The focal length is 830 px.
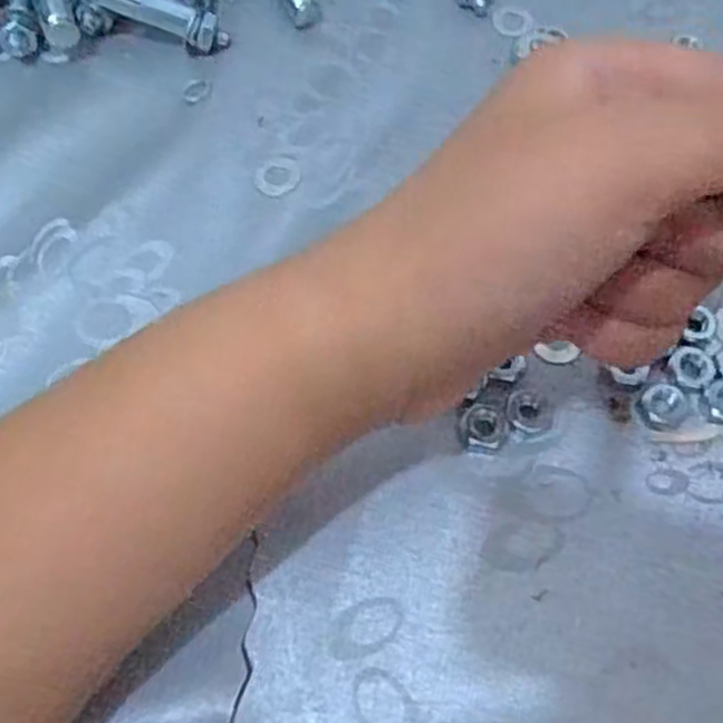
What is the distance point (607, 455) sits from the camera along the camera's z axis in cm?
24.3

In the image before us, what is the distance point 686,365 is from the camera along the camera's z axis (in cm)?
25.1

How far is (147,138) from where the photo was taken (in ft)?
0.951

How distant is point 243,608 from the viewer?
0.222 meters

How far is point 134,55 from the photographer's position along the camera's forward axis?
1.001 ft

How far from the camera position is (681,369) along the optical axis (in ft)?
0.822

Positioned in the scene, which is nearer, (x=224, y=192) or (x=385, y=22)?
(x=224, y=192)

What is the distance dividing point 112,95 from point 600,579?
0.233 metres

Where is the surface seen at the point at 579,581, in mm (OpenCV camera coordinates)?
(60, 60, 232)

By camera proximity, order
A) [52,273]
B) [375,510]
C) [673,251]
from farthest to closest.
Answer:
[52,273] > [375,510] > [673,251]

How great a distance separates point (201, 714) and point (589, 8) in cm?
28.7

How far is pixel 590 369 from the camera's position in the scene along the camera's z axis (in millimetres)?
254

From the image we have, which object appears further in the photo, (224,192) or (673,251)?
(224,192)

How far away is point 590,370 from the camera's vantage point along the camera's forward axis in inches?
10.01

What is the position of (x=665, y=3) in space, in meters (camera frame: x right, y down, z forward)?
(0.125, -0.147, 0.330)

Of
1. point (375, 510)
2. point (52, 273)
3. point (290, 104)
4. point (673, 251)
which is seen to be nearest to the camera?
point (673, 251)

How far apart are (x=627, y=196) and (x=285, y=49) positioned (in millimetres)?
205

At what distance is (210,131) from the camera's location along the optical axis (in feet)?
0.954

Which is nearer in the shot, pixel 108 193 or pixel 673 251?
pixel 673 251

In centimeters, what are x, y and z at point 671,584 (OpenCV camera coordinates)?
(8.4, 6.0, 23.0)

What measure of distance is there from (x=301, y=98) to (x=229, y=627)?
184 millimetres

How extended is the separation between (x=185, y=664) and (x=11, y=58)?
9.00 inches

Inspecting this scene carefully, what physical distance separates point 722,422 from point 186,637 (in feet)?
0.535
